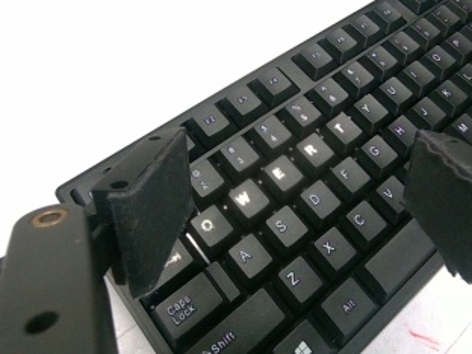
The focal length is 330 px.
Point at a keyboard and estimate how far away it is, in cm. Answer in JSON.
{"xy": [304, 257], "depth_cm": 13.2}
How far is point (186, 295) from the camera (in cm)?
12.1
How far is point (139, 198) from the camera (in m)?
0.07
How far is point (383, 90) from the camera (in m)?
0.17
